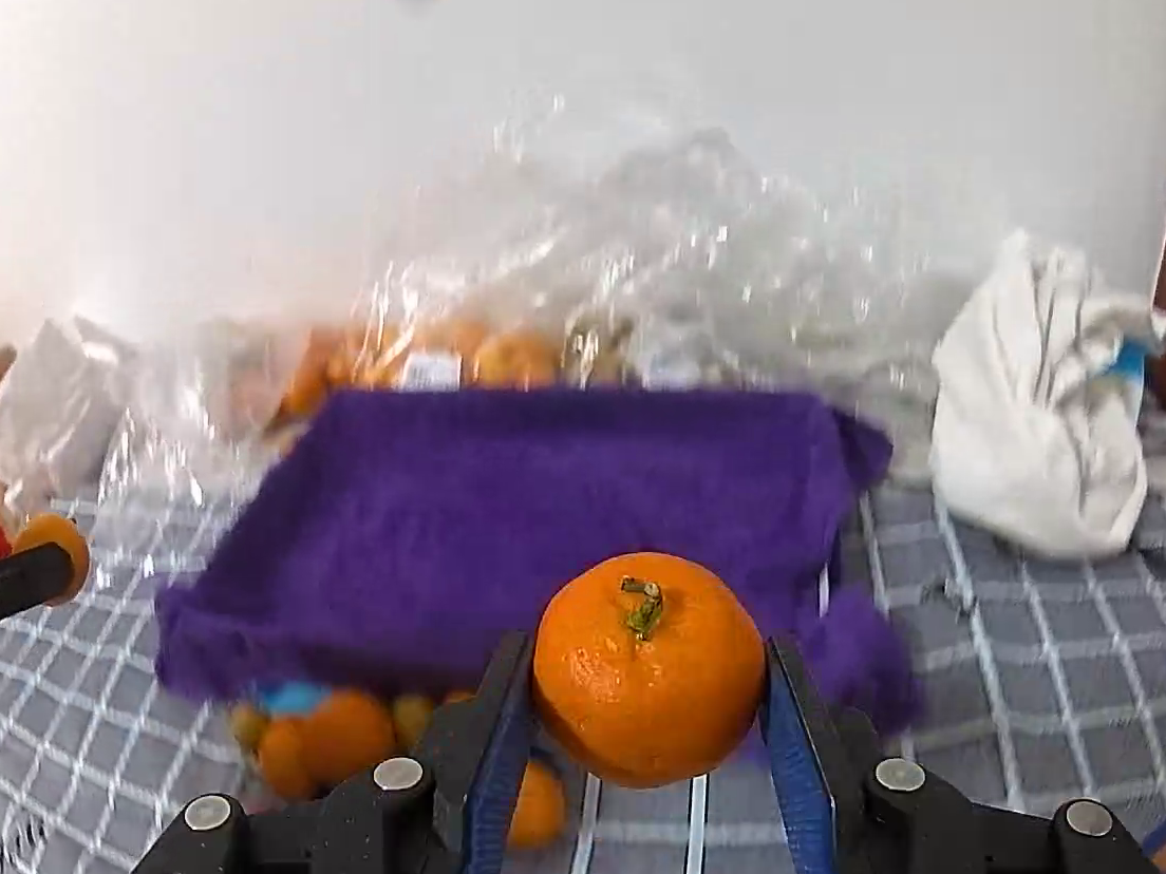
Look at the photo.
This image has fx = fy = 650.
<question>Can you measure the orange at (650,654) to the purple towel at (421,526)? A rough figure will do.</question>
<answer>0.29 m</answer>
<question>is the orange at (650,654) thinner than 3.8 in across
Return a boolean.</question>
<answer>True</answer>
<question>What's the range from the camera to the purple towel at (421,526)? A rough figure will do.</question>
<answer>0.36 m</answer>
